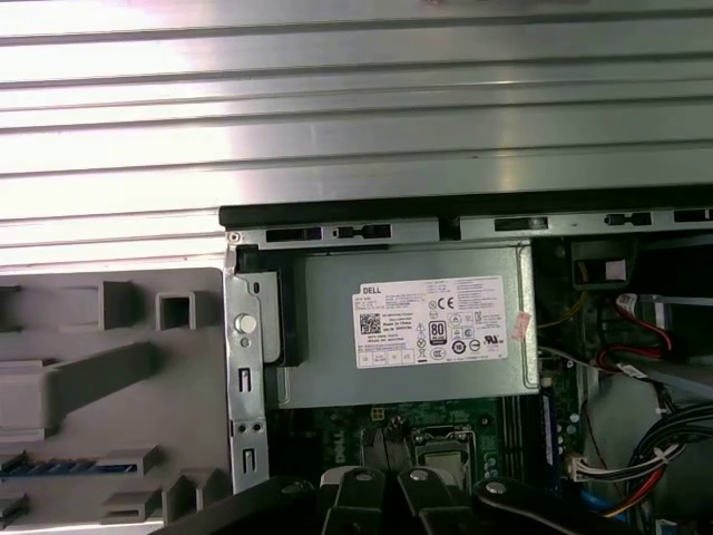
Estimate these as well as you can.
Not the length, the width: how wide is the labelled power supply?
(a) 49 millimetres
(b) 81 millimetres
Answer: b
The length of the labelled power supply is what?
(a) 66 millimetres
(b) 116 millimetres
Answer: b
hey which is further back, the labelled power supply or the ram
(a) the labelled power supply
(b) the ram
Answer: b
